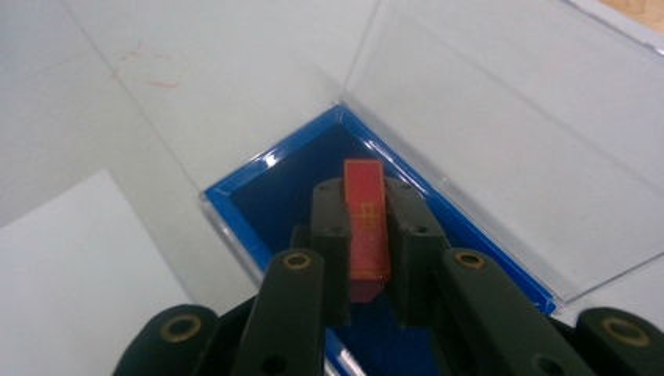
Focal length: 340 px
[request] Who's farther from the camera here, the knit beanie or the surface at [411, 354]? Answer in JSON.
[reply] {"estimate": null}
[request] What depth would a depth sensor at the camera report for the surface at [630, 253]? Use cm. No need to be exact. Answer in JSON.
[reply] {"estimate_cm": 16}
[request] Looking at this photo, would you say the thin red block is nearer to the camera than the surface at [104, 328]? Answer in JSON.
[reply] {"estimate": true}
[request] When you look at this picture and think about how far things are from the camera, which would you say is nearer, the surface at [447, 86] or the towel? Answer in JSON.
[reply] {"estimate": null}
[request] At what distance from the camera does the surface at [115, 240] appear? Use cm. No need to be exact. Answer in JSON.
[reply] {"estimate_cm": 16}
